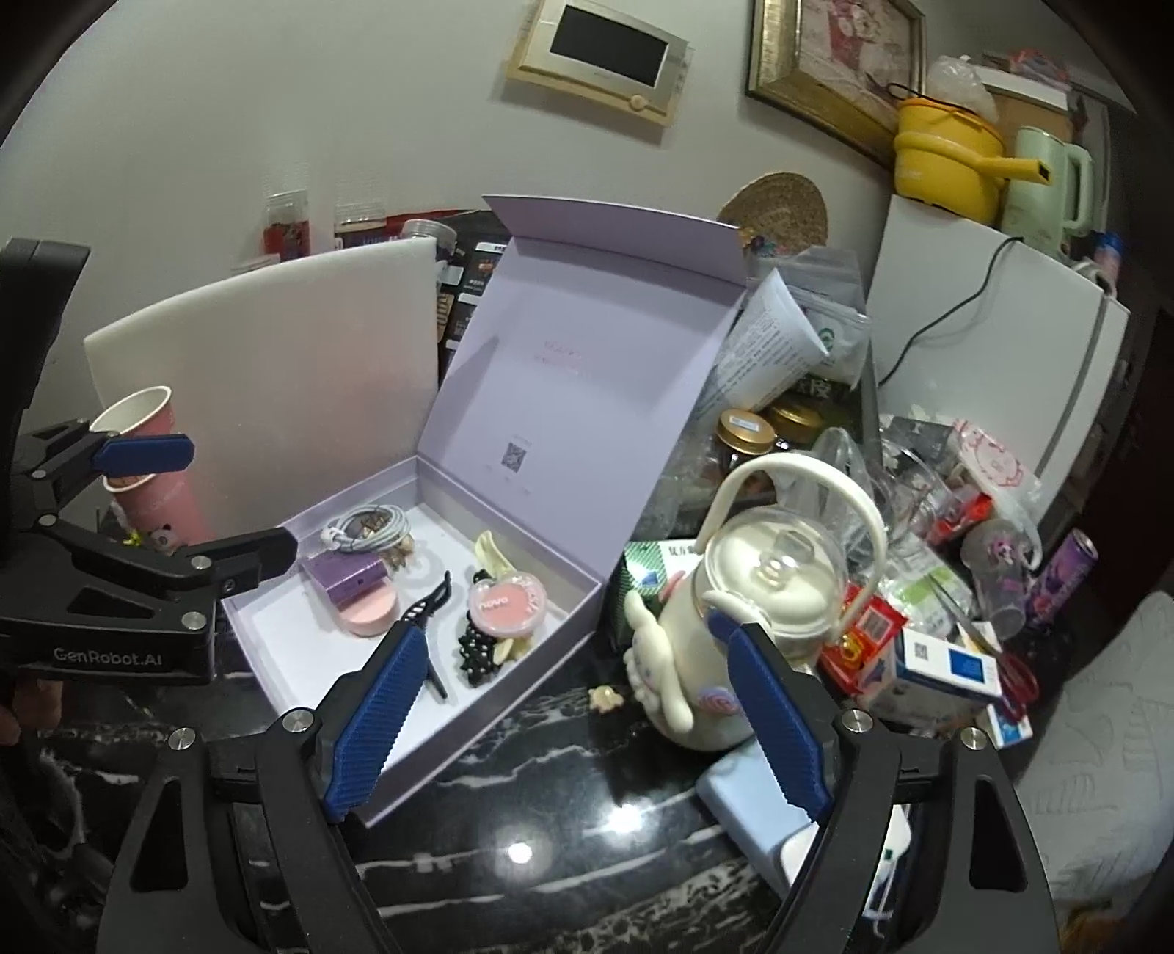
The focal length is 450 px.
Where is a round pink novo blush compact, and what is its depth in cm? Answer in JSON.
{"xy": [507, 607], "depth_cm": 30.3}
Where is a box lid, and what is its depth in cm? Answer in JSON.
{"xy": [585, 356], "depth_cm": 31.9}
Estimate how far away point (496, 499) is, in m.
0.355
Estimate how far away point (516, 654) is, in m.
0.303
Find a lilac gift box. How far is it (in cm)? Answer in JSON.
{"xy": [605, 312], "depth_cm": 31.2}
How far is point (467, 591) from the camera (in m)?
0.358
